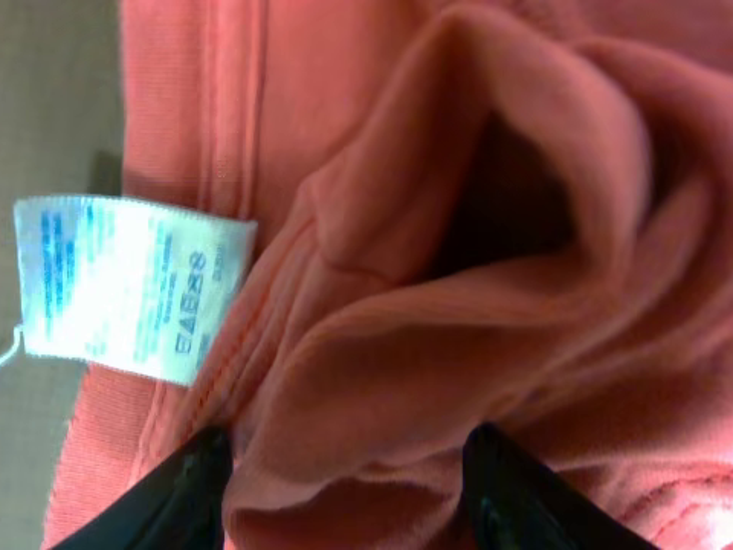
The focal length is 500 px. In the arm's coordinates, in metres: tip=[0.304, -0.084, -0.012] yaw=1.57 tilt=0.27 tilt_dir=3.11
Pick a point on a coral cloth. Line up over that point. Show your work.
Coral cloth: at (524, 170)
Spot straight below the gripper: (342, 451)
Error right in the image ≈ 0.031 m
Error up in the image ≈ 0.054 m
Image right, in the arm's axes = (cos(yaw), sin(yaw)) = (cos(1.57), sin(1.57)) = (0.001, 1.000)
Image up, in the arm's axes = (-sin(yaw), cos(yaw)) = (-1.000, 0.001)
Move = error right * image right + error up * image up = 0.031 * (0.001, 1.000) + 0.054 * (-1.000, 0.001) = (-0.054, 0.031) m
New position = tip + move = (0.304, -0.084) + (-0.054, 0.031) = (0.250, -0.053) m
Length of the move = sqrt((-0.054)^2 + 0.031^2) = 0.062 m
Lined up to begin with (within 0.02 m)? 0.062 >= 0.02, so no
